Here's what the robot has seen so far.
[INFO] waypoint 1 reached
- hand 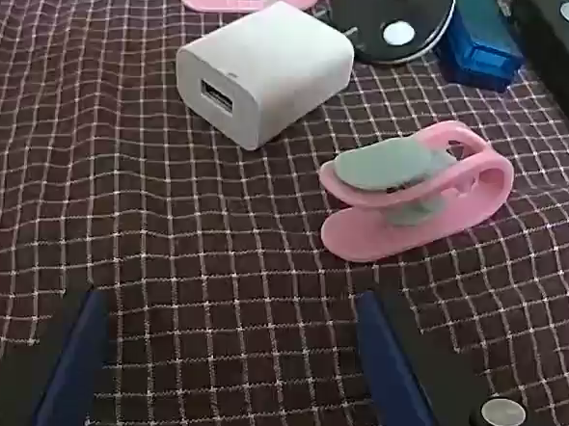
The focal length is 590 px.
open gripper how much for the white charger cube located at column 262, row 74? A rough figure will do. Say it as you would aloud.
Four centimetres.
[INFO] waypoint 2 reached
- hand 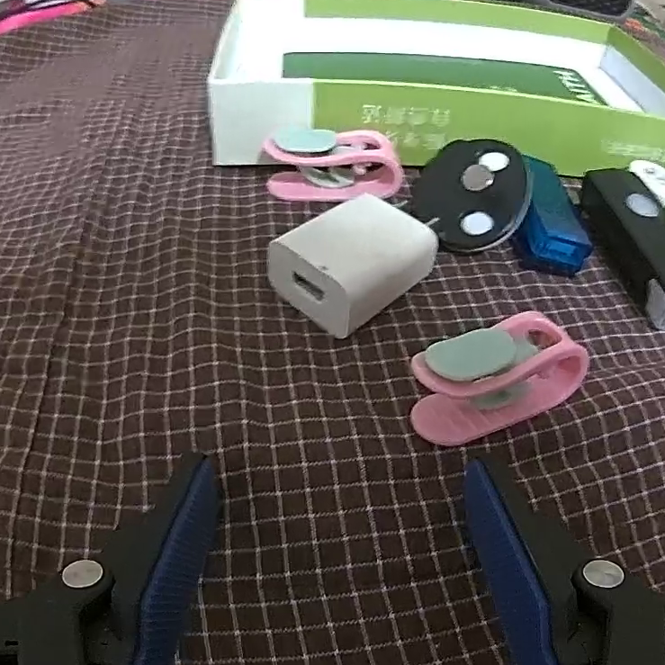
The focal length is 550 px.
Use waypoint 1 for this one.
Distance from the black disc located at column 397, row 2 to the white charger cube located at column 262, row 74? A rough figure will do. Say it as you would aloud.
Six centimetres.
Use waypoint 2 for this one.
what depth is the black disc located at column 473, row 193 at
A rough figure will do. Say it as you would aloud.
Eighteen centimetres.
